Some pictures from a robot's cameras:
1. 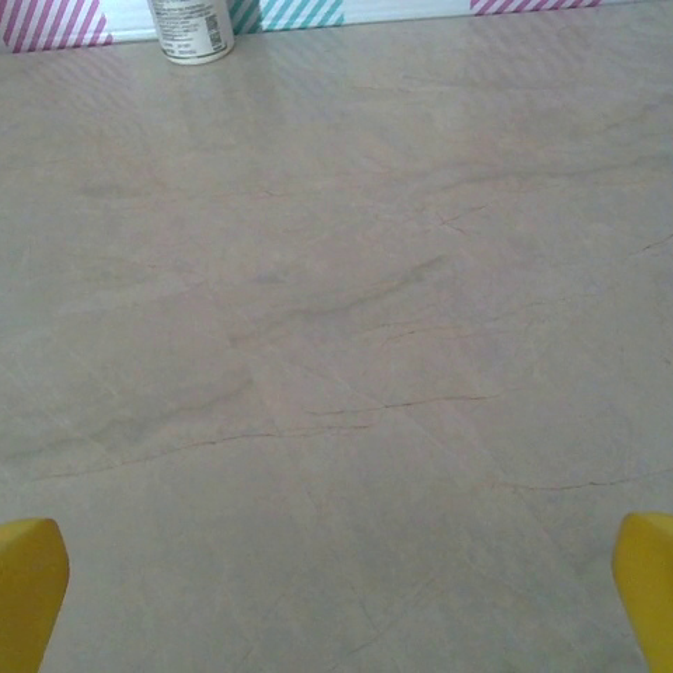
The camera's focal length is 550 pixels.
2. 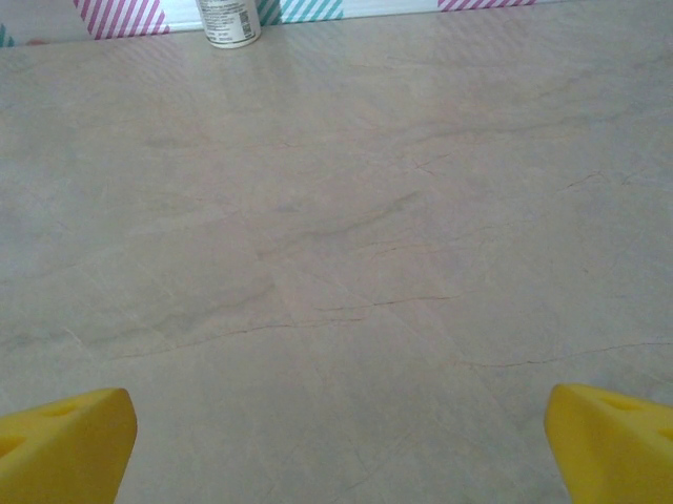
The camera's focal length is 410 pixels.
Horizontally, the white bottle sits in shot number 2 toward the left.
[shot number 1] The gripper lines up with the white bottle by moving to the left.
